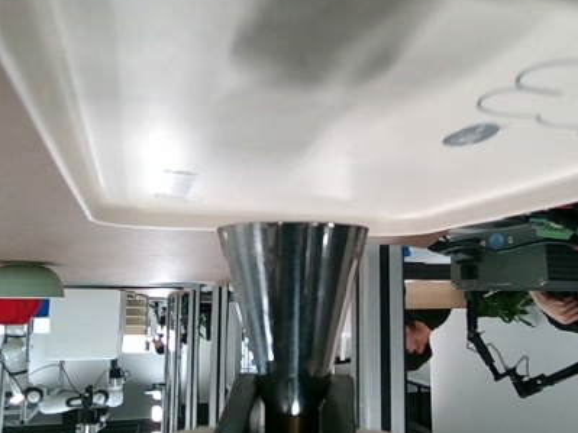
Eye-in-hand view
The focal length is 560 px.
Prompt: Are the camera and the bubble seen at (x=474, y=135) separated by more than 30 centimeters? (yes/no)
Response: no

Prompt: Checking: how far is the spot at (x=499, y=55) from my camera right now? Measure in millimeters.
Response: Roughly 133 millimeters from the viewpoint.

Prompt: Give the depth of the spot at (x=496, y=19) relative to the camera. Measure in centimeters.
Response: That's 11.5 centimeters.

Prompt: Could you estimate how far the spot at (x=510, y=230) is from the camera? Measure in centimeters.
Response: I'd estimate 46.0 centimeters.

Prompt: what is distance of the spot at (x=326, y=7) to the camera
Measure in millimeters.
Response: Close to 113 millimeters.

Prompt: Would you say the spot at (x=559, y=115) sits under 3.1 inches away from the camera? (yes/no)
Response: no

